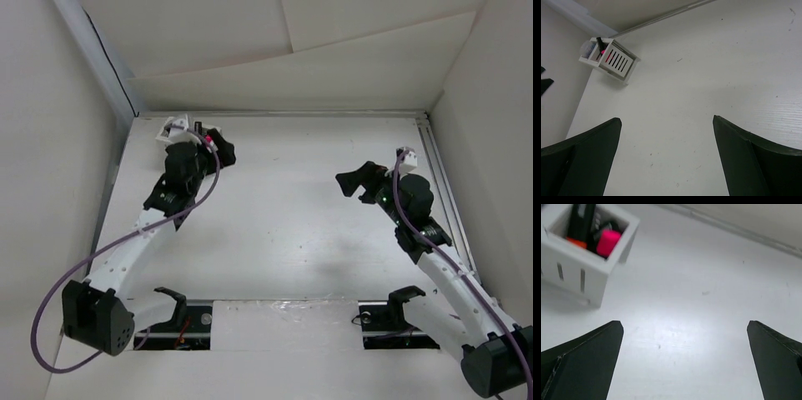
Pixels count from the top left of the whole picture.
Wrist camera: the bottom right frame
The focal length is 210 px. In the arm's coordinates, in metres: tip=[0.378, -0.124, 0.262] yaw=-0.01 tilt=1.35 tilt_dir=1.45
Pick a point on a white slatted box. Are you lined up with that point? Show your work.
White slatted box: pixel (572, 274)
Where the gripper would land if lowered vertically: (623, 368)
Gap right in the image ≈ -0.098 m
Gap up in the image ≈ 0.111 m
Image right, in the arm's axes = (cos(yaw), sin(yaw)) = (cos(-0.01), sin(-0.01)) = (1.000, -0.010)
Image up, in the arm's axes = (-sin(yaw), cos(yaw)) = (0.010, 1.000)
Move = gap right * image right + gap up * image up = -0.098 * (1.000, -0.010) + 0.111 * (0.010, 1.000) = (-0.097, 0.112) m
Goal = tip + move = (0.378, -0.124) + (-0.097, 0.112) = (0.281, -0.012) m
Length of the move = sqrt((-0.097)^2 + 0.112^2) = 0.148 m
Lined up (within 0.02 m)? 0.148 >= 0.02, so no
